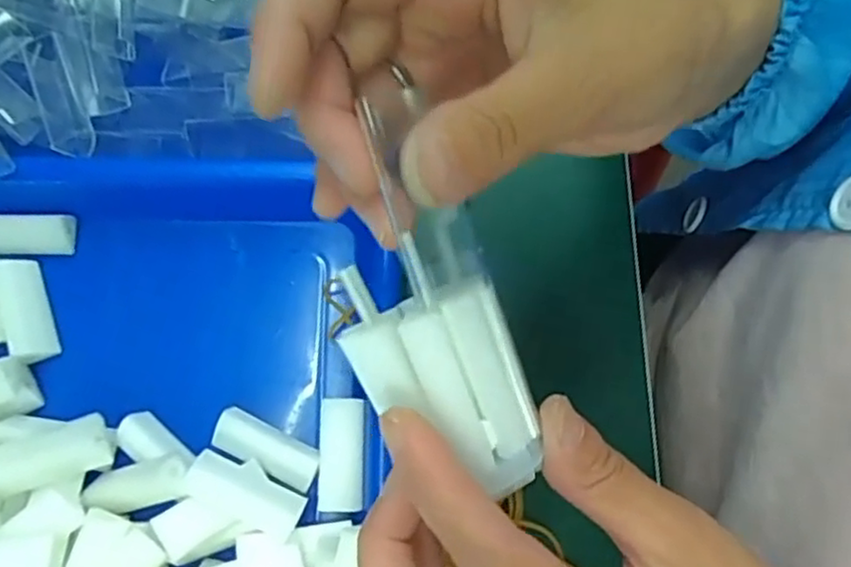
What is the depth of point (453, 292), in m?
0.17
